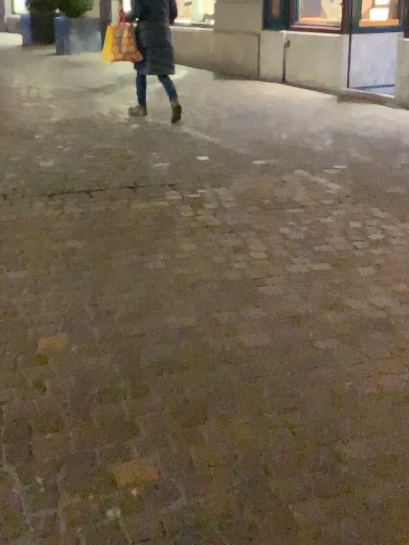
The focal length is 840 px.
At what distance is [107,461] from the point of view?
2.36 m

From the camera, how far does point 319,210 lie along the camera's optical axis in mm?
4613

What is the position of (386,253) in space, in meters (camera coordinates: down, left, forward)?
(-0.09, -0.85, 4.02)

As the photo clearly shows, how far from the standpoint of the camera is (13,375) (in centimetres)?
281

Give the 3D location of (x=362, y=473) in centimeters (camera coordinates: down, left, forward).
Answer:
(53, -42, 233)

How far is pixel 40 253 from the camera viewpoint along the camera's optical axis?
12.8 ft

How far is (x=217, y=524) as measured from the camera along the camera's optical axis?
2.11m

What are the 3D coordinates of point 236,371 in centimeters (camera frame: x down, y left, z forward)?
(33, -11, 286)

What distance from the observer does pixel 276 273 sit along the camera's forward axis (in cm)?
373

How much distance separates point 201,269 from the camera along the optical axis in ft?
12.3

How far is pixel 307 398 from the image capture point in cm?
270

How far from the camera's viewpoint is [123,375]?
282cm
